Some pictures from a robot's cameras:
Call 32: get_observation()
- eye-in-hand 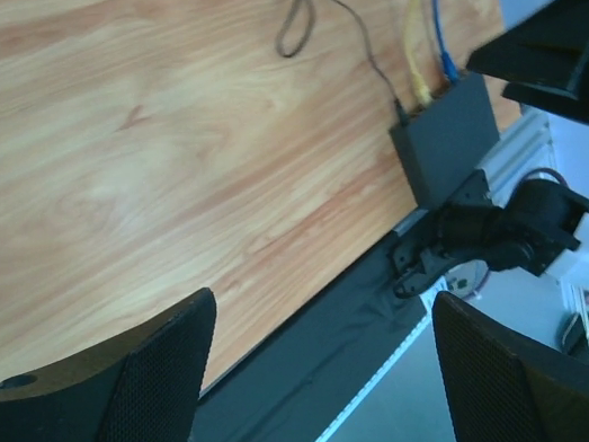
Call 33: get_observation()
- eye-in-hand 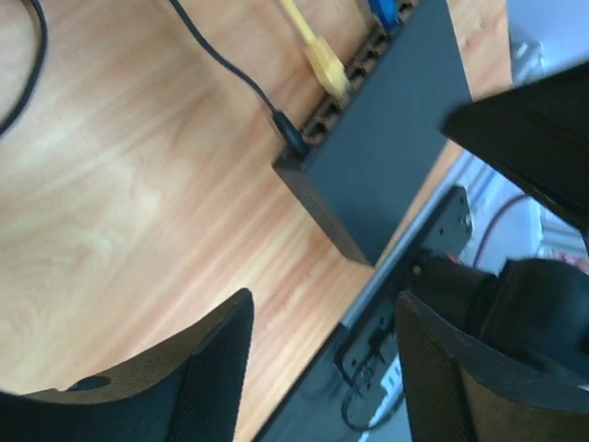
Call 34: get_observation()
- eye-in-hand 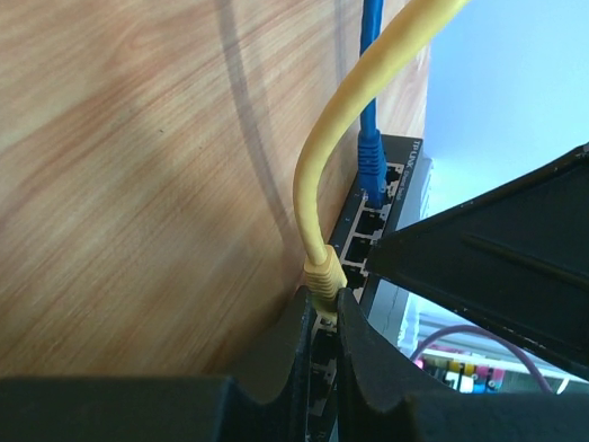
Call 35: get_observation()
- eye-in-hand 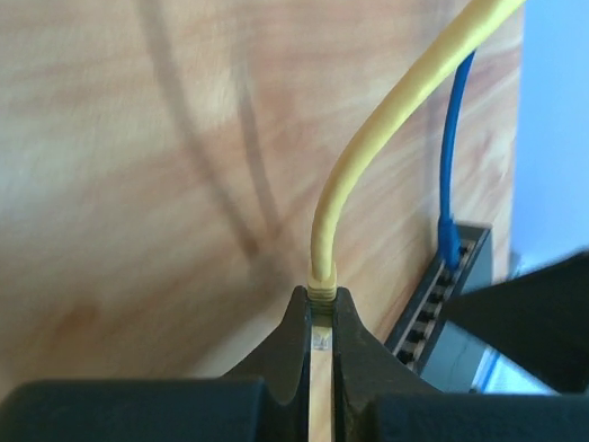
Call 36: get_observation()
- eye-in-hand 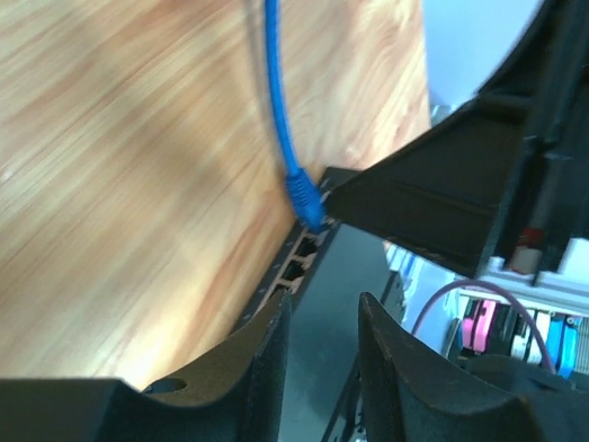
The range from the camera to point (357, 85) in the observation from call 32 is 429 millimeters.
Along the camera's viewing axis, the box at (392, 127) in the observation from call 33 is 269 millimeters out.
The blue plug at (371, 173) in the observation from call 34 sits 171 millimeters from the camera.
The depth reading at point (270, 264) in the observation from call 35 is 145 millimeters.
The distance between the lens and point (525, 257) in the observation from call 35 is 537 millimeters.
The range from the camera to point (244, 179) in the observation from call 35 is 130 millimeters.
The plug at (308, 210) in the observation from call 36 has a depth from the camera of 214 millimeters.
